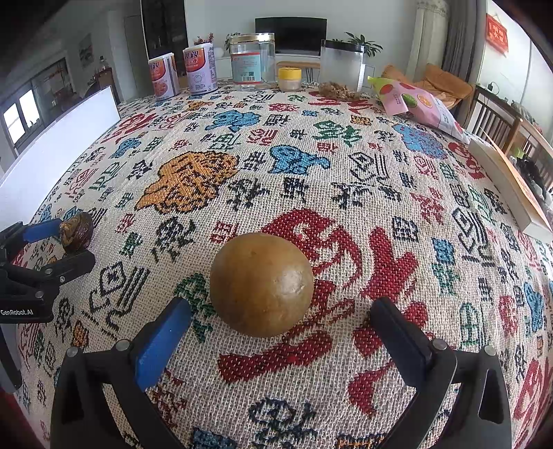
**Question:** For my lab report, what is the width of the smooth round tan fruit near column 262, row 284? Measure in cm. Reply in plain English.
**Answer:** The smooth round tan fruit near column 262, row 284 is roughly 4.5 cm across.

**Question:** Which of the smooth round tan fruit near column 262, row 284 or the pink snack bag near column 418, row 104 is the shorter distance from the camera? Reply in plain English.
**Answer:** When the smooth round tan fruit near column 262, row 284 and the pink snack bag near column 418, row 104 are compared by distance to the camera, the closer is the smooth round tan fruit.

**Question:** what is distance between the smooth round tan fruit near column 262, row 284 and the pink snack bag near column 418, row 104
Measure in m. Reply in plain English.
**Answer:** A straight line from the smooth round tan fruit near column 262, row 284 to the pink snack bag near column 418, row 104 would be 0.381 m long.

